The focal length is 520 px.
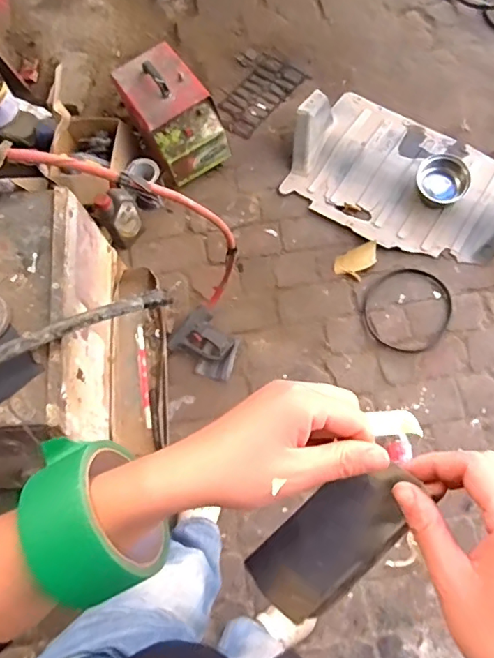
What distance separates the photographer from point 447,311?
4.912 ft

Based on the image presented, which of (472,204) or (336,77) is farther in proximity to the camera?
(336,77)

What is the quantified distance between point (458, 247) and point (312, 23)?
1.017m

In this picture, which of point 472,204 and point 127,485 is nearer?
point 127,485

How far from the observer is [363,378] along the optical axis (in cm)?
147.4

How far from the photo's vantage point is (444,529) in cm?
29.2

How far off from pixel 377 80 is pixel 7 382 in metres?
1.600

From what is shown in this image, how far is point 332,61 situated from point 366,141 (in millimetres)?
364

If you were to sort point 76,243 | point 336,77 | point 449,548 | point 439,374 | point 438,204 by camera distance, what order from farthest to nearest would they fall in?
point 336,77, point 438,204, point 439,374, point 76,243, point 449,548

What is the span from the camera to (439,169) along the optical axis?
1.600 m

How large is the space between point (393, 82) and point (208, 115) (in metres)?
0.699

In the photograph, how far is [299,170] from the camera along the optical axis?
1.682 metres

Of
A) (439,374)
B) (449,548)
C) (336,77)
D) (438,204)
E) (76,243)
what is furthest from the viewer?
(336,77)

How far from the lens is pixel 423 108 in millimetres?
1757

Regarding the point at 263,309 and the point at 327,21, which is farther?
the point at 327,21

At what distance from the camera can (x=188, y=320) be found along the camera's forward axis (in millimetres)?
1516

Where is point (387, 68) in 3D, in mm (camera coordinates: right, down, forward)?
(495, -914, 1812)

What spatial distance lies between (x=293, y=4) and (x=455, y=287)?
1.260 meters

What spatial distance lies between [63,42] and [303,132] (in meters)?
0.988

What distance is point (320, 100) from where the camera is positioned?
1.619 m

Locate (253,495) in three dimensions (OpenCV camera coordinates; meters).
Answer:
(0.004, 0.092, 0.291)

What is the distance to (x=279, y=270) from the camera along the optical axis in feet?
5.190

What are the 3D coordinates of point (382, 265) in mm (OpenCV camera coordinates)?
(411, -192, 1562)
